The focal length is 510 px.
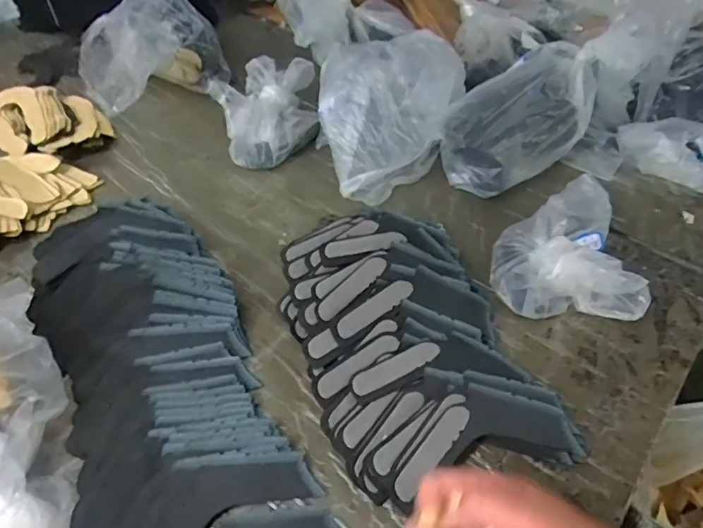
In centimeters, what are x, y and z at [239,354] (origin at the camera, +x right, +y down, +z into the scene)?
(-10.2, 8.2, 46.7)

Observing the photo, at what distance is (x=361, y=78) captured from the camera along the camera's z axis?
0.62 m

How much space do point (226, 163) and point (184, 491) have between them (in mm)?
418

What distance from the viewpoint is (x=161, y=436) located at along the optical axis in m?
0.40

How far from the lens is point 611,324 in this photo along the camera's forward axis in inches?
19.20

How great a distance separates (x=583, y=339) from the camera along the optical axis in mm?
479

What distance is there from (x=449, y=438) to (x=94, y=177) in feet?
1.73

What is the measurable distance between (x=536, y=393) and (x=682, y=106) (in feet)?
1.62

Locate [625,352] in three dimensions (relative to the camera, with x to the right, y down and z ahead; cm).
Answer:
(25.2, 8.1, 47.1)

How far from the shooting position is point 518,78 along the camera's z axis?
608mm

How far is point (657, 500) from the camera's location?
0.65 metres

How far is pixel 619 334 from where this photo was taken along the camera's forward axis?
48.5 cm

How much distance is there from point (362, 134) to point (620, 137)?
0.35 metres

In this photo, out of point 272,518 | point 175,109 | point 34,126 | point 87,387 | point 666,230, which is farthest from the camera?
point 175,109

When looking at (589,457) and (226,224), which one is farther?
(226,224)

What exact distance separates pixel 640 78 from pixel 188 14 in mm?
608

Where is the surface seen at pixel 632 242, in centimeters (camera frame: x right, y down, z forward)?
(31.3, -2.4, 57.1)

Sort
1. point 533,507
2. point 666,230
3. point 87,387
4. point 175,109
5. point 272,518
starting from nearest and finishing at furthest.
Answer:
point 533,507, point 272,518, point 87,387, point 666,230, point 175,109

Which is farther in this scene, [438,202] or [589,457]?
[438,202]

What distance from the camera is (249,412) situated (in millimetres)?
420

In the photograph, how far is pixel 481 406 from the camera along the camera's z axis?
0.41 m

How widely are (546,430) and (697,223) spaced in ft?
1.17

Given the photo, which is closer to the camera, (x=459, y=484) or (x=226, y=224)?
(x=459, y=484)
